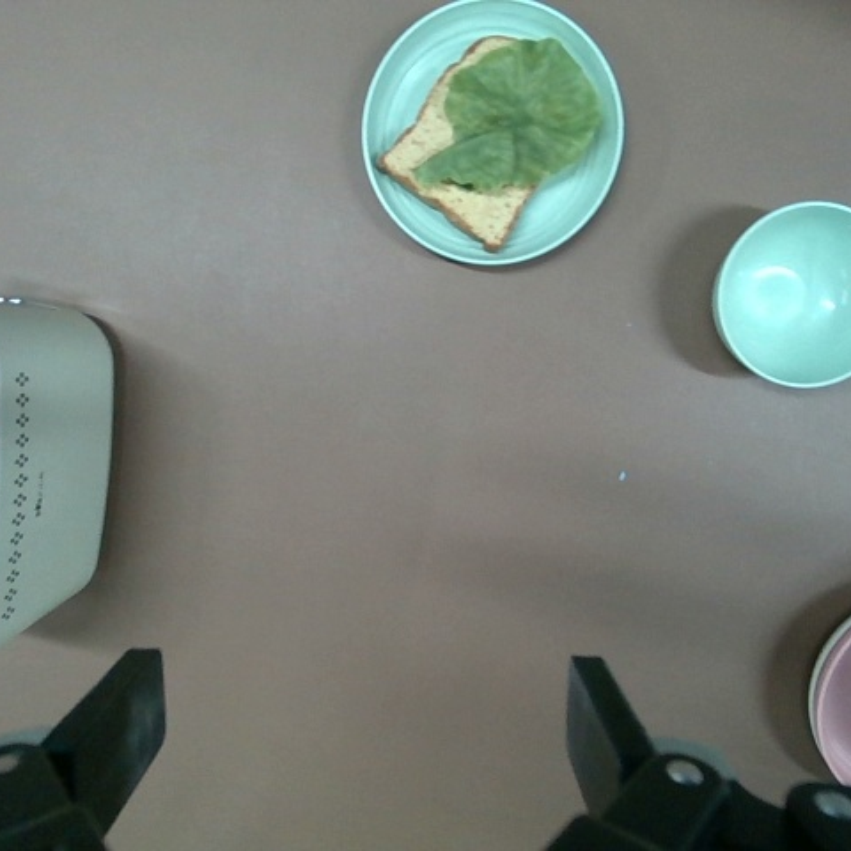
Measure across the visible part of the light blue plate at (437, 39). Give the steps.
Actual span ≈ 20.0 cm
Edge pixels: (362, 132), (623, 132)
Span in pixels = 623 - 362 = 261 px
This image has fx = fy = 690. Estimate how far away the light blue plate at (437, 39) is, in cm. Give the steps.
Distance from the camera = focal length × actual span / span in pixels = 690 × 20.0 / 261 = 52.9 cm
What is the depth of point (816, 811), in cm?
9.4
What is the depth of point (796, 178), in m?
0.540
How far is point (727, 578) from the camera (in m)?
0.581
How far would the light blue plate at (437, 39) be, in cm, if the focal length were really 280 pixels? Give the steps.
Distance from the camera = focal length × actual span / span in pixels = 280 × 20.0 / 261 = 21.5 cm
